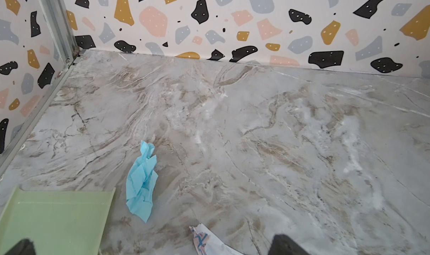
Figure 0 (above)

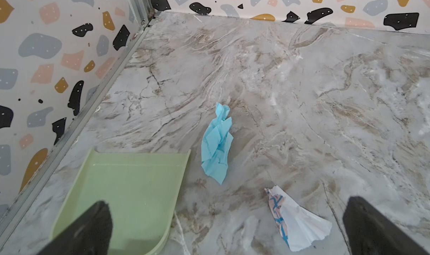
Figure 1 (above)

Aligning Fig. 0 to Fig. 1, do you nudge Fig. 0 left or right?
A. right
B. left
A
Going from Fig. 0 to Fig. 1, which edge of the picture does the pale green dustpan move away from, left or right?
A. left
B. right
A
